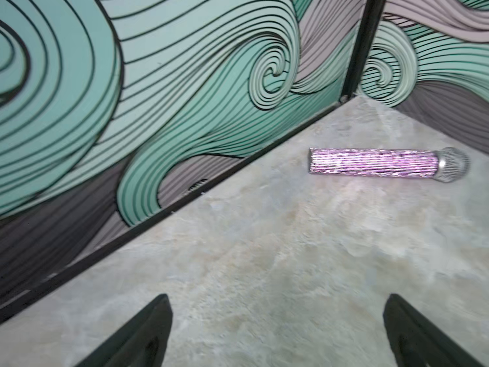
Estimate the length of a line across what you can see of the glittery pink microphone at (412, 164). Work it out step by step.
True span ≈ 23.0 cm
Edges: (309, 164), (469, 164)
Span in pixels = 469 - 309 = 160 px
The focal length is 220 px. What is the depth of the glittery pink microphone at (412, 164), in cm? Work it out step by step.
Distance = focal length * true span / span in pixels = 220 * 23.0 / 160 = 31.6 cm
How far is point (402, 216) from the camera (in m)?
0.30
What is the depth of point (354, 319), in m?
0.22
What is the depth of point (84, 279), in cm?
22.3
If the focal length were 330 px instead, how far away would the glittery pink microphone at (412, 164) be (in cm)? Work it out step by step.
Distance = focal length * true span / span in pixels = 330 * 23.0 / 160 = 47.4 cm
